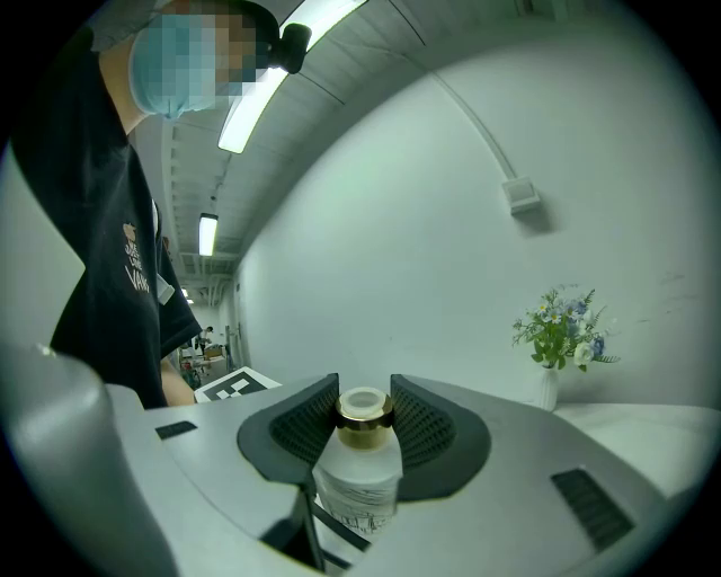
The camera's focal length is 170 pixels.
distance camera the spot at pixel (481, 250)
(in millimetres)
Approx. 446 mm

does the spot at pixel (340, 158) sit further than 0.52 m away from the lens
Yep

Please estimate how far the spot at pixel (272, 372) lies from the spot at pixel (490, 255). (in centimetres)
Approx. 212.1 cm

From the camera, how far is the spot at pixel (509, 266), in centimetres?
Approx. 39.2 cm

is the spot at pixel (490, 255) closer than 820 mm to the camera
Yep

